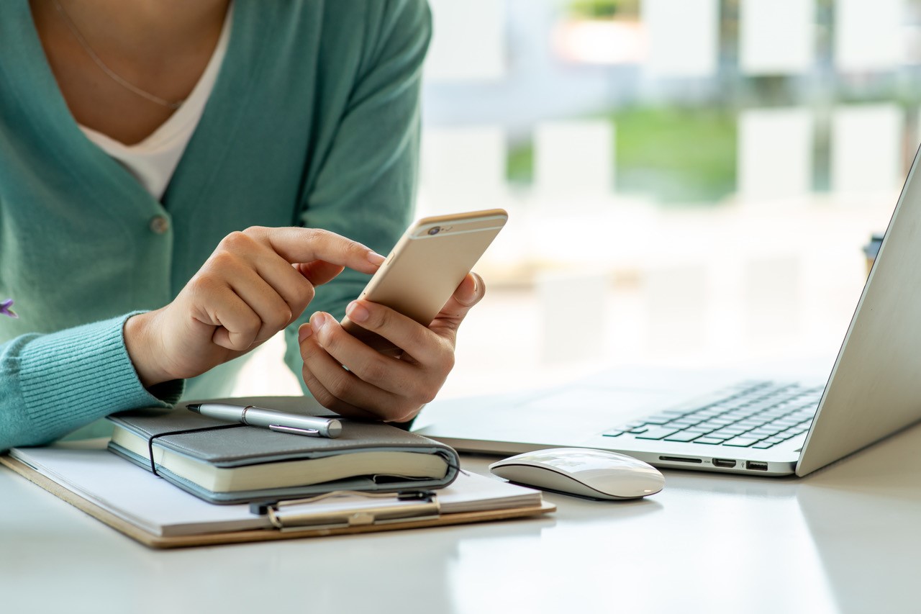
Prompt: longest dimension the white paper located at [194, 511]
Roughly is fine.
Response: 12 inches, roughly.

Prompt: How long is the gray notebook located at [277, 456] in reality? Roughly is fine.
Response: About 8 inches, I think.

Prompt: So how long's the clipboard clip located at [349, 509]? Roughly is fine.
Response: Roughly 4 inches at its longest.

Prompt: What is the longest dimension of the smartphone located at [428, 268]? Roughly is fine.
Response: It measures roughly 5 inches.

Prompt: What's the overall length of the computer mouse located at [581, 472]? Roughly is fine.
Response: 4 inches or so.

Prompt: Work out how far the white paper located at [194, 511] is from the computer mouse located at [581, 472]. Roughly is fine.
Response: Estimated: 9 inches.

